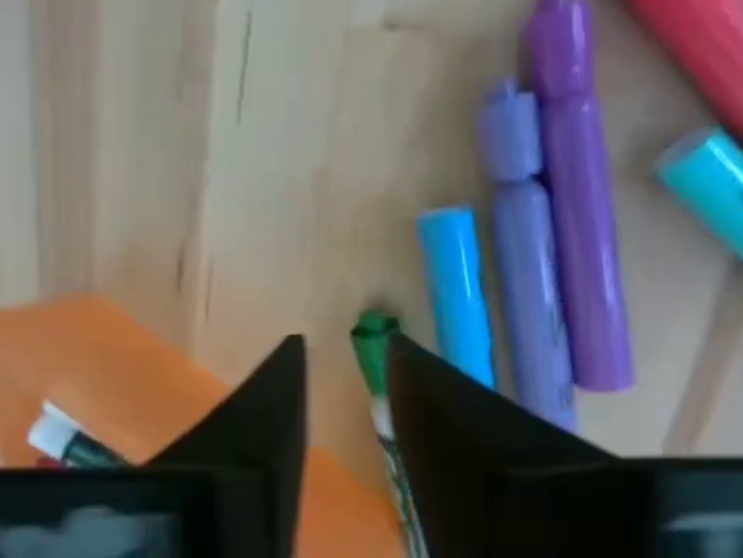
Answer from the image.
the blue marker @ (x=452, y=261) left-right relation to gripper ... right
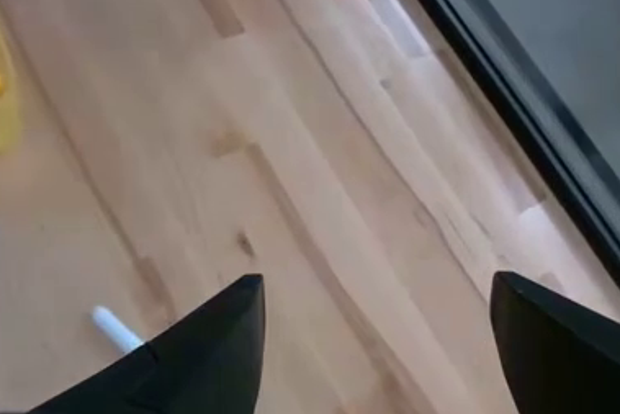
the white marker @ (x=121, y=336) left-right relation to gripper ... left
